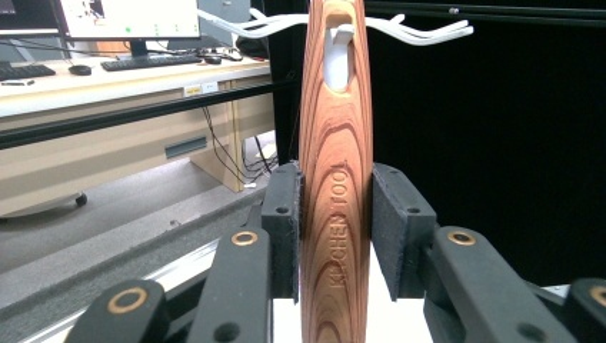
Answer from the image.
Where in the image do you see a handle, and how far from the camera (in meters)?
column 336, row 177, 0.10 m
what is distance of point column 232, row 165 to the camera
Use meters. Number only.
1.80
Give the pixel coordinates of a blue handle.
blue handle not found
